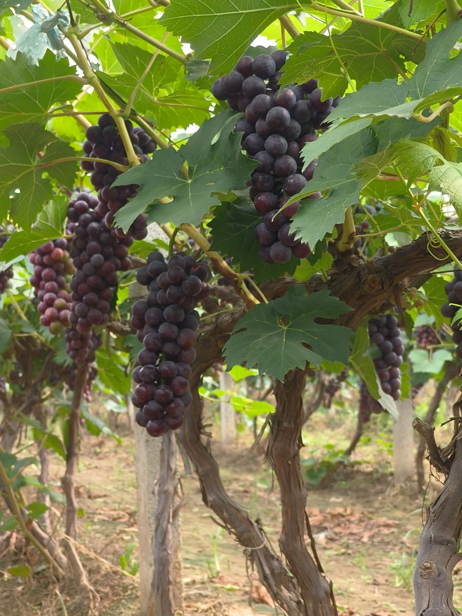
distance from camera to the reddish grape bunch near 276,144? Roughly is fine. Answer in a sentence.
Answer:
Its depth is about 101 cm.
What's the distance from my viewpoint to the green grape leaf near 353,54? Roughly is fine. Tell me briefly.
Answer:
About 106 cm from the camera.
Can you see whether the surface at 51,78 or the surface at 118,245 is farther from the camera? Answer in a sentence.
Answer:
The surface at 118,245 sits farther back.
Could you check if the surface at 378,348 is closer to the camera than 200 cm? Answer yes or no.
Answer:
Yes.
